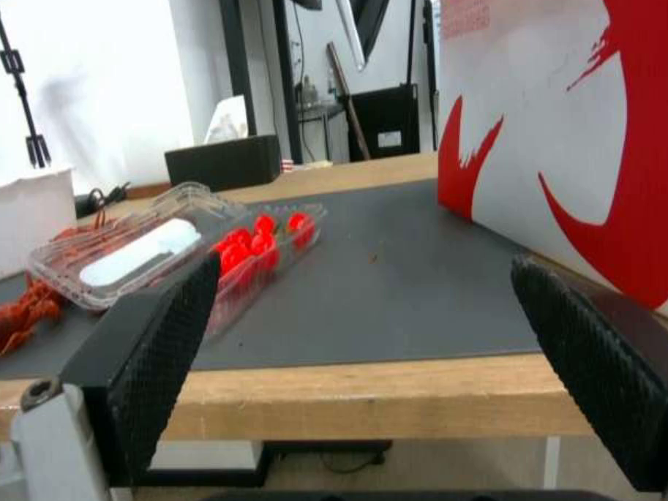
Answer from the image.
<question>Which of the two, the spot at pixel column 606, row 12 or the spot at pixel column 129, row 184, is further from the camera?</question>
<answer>spot at pixel column 129, row 184</answer>
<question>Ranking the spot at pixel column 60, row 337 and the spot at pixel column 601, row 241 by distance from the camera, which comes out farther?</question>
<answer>spot at pixel column 60, row 337</answer>
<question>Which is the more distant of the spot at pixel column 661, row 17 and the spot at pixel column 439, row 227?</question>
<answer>spot at pixel column 439, row 227</answer>
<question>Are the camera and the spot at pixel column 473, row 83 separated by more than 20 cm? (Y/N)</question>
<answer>Y</answer>
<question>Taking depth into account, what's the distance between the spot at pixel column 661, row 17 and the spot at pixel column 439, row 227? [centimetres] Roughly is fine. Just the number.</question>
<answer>22</answer>
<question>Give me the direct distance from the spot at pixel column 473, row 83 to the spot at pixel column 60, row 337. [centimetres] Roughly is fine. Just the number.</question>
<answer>40</answer>
